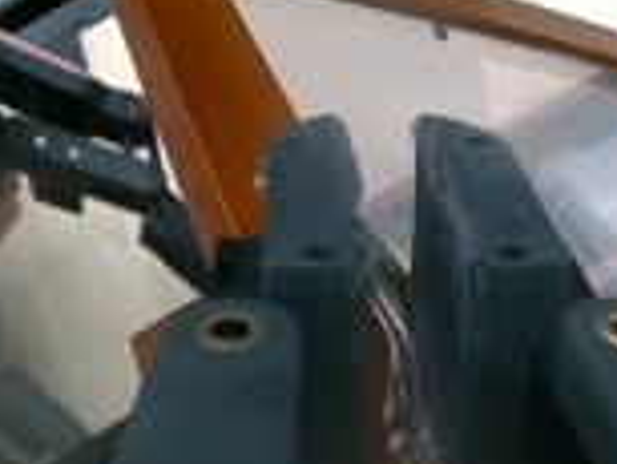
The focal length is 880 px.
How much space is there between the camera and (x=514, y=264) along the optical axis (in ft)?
0.263

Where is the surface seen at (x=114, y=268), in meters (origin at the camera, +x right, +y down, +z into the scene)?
(-0.088, 0.016, 0.402)

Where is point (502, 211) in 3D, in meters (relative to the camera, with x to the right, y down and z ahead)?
(0.019, -0.002, 0.088)

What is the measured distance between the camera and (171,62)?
166 mm

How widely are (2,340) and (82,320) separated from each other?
0.141 ft

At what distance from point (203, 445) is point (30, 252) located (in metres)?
0.389

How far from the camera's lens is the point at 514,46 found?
28.5 centimetres

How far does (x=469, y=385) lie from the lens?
0.085 m

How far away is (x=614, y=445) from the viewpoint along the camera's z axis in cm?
6.4

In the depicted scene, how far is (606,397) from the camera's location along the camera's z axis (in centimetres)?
6.7

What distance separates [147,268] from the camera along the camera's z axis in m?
0.395

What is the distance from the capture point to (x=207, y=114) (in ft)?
0.532

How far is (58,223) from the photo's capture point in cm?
43.1

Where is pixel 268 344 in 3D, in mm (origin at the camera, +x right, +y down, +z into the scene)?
(-3, 9, 72)
